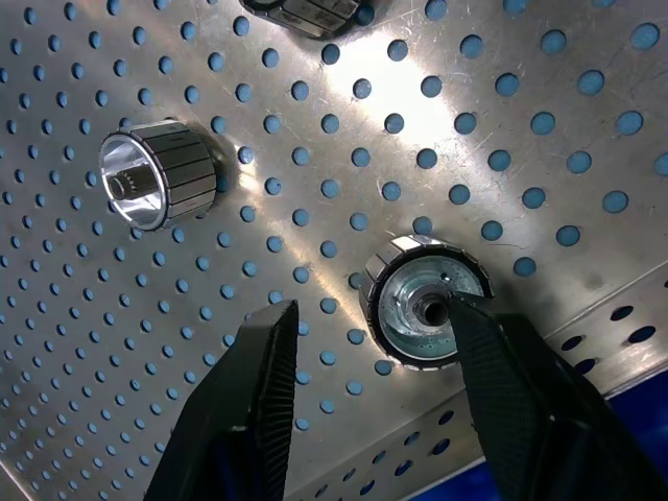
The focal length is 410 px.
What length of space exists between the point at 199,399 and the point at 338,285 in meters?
0.086

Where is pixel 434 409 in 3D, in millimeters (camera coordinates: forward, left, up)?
(146, -36, -55)

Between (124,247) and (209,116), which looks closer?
(209,116)

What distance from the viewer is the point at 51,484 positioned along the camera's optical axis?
0.814 feet

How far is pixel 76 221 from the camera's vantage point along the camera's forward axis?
18.9 cm

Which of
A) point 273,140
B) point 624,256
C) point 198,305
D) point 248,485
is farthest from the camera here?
point 198,305

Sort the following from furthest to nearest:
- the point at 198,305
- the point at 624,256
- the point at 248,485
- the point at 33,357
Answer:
the point at 33,357 > the point at 198,305 > the point at 624,256 > the point at 248,485

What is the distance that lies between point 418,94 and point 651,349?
9.2 centimetres

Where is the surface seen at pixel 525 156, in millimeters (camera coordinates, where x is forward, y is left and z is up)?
(120, -56, 29)

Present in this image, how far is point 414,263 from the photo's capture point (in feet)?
0.406

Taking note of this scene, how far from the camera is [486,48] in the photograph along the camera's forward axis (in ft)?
0.383

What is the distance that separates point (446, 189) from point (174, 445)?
4.07 inches

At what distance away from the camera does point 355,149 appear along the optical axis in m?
0.138

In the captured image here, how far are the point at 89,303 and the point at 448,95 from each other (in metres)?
0.187

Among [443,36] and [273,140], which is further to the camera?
[273,140]

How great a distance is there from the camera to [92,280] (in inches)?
7.68

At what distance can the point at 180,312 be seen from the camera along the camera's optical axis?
18.2 centimetres

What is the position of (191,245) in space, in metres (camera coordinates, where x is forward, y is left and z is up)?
(0.170, 0.059, 0.004)

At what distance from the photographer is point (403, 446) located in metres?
0.140

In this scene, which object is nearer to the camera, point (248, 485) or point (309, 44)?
point (248, 485)

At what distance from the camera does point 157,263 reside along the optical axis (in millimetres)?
180

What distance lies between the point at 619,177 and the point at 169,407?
0.205 meters

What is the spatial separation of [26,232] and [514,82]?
22.5cm
